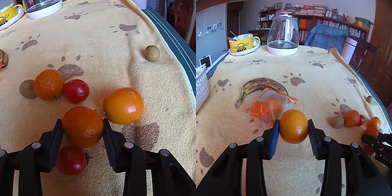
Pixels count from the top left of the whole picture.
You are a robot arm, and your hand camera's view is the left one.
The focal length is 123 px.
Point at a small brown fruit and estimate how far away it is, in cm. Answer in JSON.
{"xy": [152, 53], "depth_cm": 15.5}
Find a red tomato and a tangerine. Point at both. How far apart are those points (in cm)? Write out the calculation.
Red tomato: pixel (72, 160), depth ~ 9.2 cm
Tangerine: pixel (48, 84), depth ~ 13.4 cm
Gap across the image ~ 7.2 cm
Depth gap = 13.4 - 9.2 = 4.2 cm
Straight-line distance = sqrt(gap across the image**2 + depth gap**2) = sqrt(7.2**2 + 4.2**2) = 8.3 cm
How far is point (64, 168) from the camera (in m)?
0.090
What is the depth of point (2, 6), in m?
2.254
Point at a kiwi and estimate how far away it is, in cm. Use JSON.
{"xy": [27, 89], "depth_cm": 15.1}
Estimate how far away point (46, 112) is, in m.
0.147
